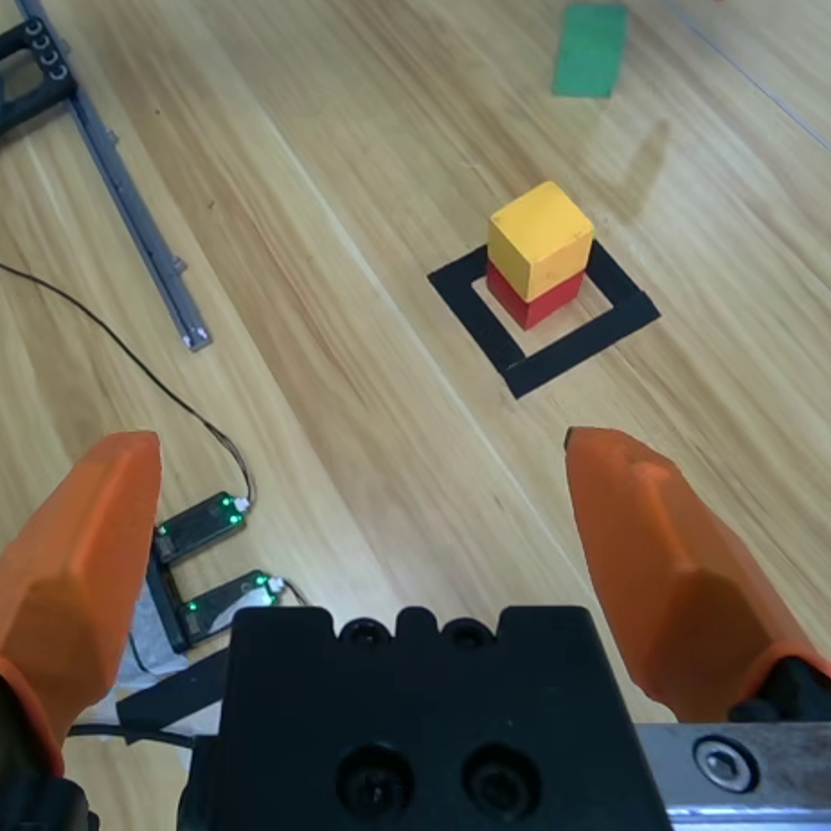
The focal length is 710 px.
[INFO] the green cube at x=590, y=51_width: 3.8 cm
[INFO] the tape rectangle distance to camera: 42.3 cm
